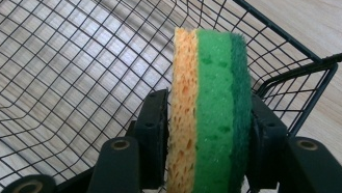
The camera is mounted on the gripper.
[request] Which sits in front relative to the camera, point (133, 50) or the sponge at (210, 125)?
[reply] sponge at (210, 125)
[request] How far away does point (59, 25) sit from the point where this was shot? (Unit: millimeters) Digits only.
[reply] 185
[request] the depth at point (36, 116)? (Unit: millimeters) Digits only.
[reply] 177
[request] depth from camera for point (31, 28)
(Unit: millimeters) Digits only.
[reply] 185
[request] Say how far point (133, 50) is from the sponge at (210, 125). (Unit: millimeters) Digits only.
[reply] 129
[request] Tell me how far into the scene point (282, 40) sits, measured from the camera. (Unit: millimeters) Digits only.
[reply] 185
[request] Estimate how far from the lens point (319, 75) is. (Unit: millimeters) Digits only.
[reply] 182
